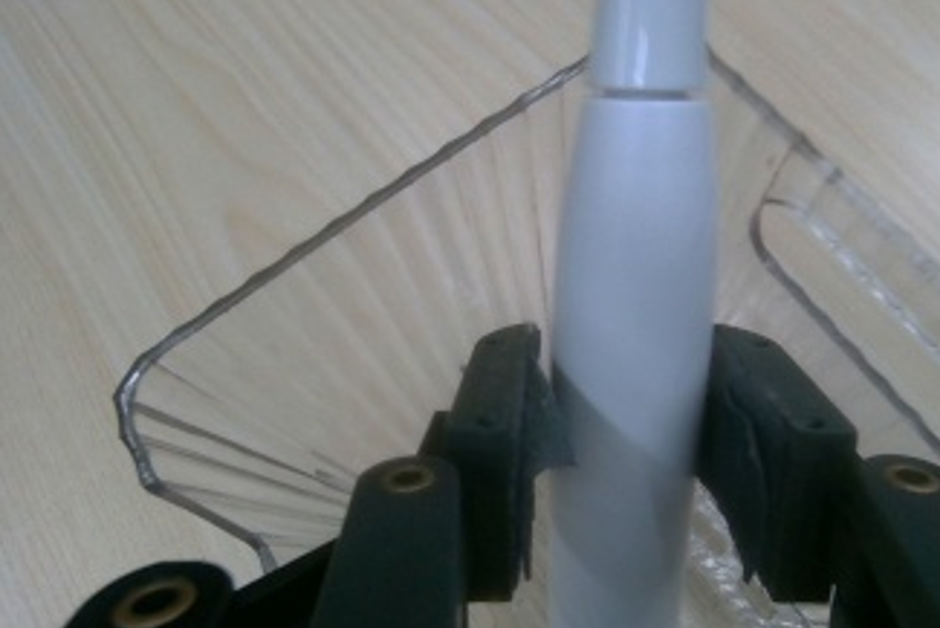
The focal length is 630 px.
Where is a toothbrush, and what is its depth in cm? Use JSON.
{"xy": [637, 227], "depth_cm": 7.9}
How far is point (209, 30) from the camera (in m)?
0.248
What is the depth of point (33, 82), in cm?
23.8
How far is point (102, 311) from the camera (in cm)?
20.1
